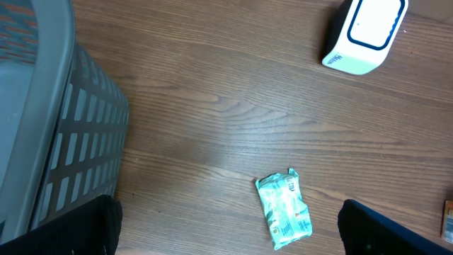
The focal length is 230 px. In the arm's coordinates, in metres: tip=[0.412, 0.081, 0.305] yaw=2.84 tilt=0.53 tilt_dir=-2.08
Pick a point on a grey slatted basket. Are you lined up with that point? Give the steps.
Grey slatted basket: at (51, 66)
Where the gripper would land: (206, 157)
Gap right in the picture ≈ -0.098 m
Gap up in the picture ≈ 0.070 m
Picture right, in the arm's axes = (cos(yaw), sin(yaw)) = (cos(2.84), sin(2.84)) = (-0.955, 0.297)
Picture up, in the arm's axes = (-sin(yaw), cos(yaw)) = (-0.297, -0.955)
Move = gap right × picture right + gap up × picture up = -0.098 × (-0.955, 0.297) + 0.070 × (-0.297, -0.955) = (0.073, -0.096) m
New position = tip + move = (0.412, 0.081) + (0.073, -0.096) = (0.485, -0.015) m
Distance to move = √(0.073² + (-0.096)²) = 0.121 m
Lined up (within 0.02 m)? 0.121 ≥ 0.02, so no
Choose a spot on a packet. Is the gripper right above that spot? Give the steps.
Packet: at (285, 208)
Where the gripper would land: (206, 157)
Gap right in the picture ≈ 0.133 m
Gap up in the picture ≈ -0.083 m
Picture right, in the arm's axes = (cos(yaw), sin(yaw)) = (cos(2.84), sin(2.84)) = (-0.955, 0.297)
Picture up, in the arm's axes = (-sin(yaw), cos(yaw)) = (-0.297, -0.955)
Move = gap right × picture right + gap up × picture up = 0.133 × (-0.955, 0.297) + (-0.083) × (-0.297, -0.955) = (-0.102, 0.119) m
New position = tip + move = (0.412, 0.081) + (-0.102, 0.119) = (0.310, 0.200) m
Distance to move = √((-0.102)² + 0.119²) = 0.157 m
Lined up (within 0.02 m)? 0.157 ≥ 0.02, so no
